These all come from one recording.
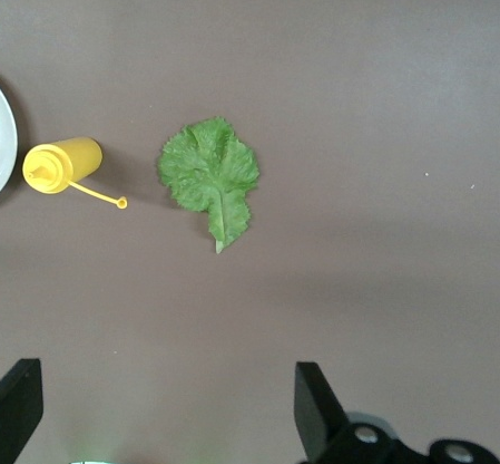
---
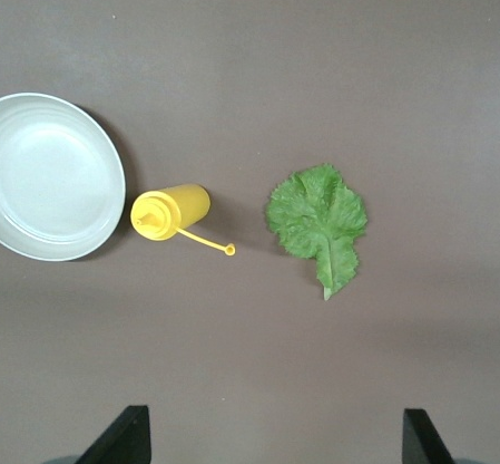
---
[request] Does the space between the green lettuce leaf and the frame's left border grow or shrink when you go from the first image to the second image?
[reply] grow
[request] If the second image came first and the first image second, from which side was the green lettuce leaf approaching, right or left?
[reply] right
